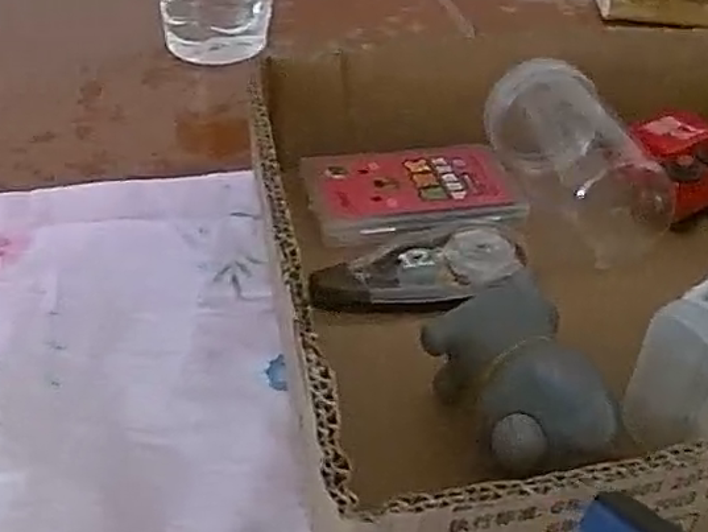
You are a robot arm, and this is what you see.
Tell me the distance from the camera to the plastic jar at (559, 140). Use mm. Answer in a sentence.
I'd say 379 millimeters.
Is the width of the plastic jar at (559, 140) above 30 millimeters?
Yes
